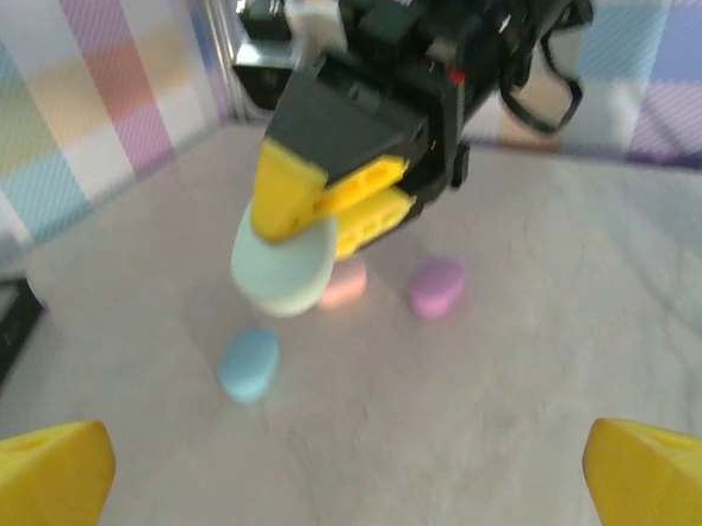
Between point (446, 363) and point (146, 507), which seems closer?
point (146, 507)

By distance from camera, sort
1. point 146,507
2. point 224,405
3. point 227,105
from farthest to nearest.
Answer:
1. point 227,105
2. point 224,405
3. point 146,507

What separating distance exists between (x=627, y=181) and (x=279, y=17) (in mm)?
489

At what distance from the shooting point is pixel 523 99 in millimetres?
666

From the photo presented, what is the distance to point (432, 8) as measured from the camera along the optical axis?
20.2 centimetres

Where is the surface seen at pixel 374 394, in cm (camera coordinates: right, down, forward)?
(1.8, 9.8, 34.8)

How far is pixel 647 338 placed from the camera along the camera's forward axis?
366mm

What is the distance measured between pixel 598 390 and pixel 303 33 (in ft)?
0.999

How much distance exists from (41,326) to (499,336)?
1.393 feet

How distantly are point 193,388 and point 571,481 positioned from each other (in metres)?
0.275

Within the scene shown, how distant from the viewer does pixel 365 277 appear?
0.430 meters

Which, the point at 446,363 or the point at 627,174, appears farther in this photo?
the point at 627,174

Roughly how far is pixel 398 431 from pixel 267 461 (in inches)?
3.61

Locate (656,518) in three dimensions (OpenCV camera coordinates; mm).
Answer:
(48, 40, 73)

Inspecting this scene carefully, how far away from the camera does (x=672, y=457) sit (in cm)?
7.1

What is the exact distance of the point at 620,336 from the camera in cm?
37.1

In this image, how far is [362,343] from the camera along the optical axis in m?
0.390

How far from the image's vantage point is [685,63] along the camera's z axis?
1.859ft

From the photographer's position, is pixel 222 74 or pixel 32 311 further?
pixel 222 74

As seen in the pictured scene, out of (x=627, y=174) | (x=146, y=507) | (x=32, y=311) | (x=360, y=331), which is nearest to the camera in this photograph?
(x=146, y=507)

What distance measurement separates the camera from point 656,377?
1.107 ft

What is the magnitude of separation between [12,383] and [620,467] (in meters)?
0.458

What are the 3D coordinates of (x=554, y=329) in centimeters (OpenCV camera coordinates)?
(16.6, 5.4, 38.2)
